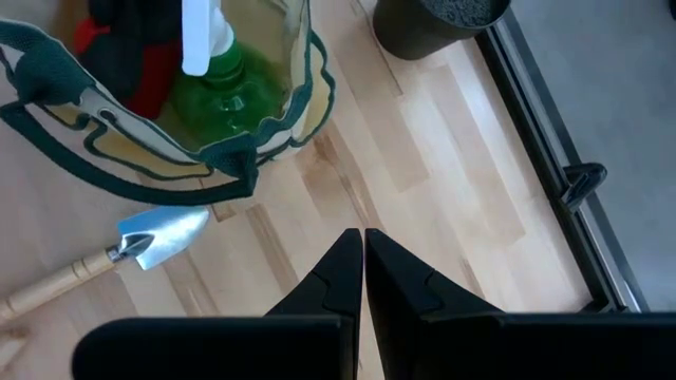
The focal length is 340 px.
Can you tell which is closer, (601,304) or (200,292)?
(200,292)

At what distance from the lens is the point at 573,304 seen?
1.349 ft

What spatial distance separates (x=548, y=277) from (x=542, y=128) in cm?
17.8

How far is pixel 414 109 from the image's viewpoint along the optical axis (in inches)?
15.10

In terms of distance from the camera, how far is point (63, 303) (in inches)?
10.55

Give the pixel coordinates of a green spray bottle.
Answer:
[227,84]

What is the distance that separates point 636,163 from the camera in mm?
1759

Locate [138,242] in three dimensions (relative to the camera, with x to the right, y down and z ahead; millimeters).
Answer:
(-163, 45, 283)

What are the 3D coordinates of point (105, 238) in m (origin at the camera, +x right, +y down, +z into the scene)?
(-0.190, 0.042, 0.281)

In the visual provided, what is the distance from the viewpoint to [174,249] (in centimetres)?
29.4

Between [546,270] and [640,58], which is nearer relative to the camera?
[546,270]

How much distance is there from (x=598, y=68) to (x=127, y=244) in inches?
88.48

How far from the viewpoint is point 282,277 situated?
0.32 metres

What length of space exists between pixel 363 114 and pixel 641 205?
6.721 feet

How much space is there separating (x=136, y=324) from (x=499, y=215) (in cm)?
41.9

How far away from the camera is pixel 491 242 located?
39.0cm

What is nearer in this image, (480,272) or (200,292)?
(200,292)

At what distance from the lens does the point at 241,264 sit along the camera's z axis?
31.1 cm
